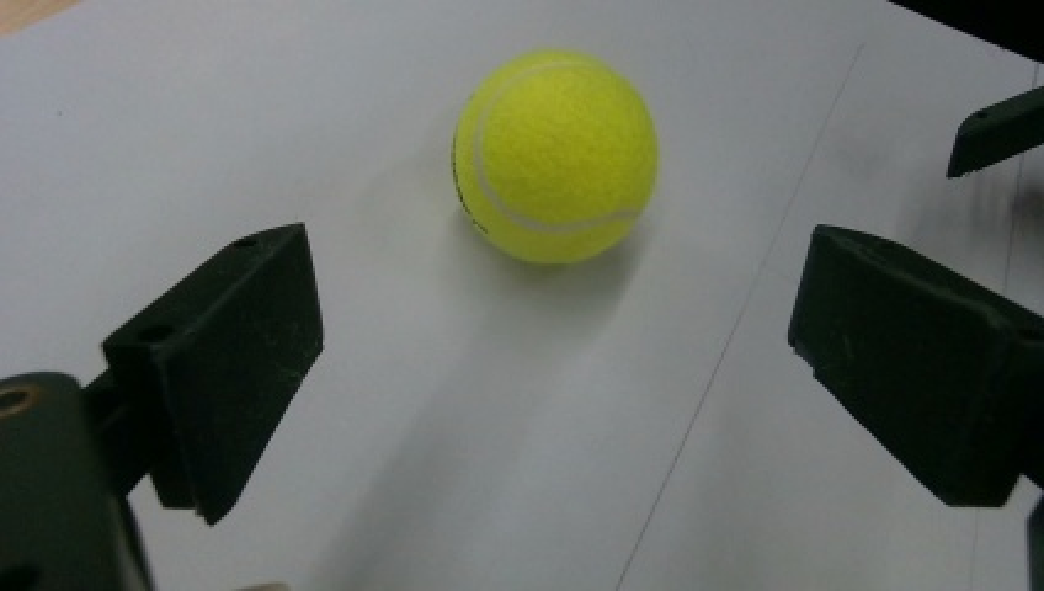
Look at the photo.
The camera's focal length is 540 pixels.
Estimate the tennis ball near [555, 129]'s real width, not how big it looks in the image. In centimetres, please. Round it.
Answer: Roughly 6 cm.
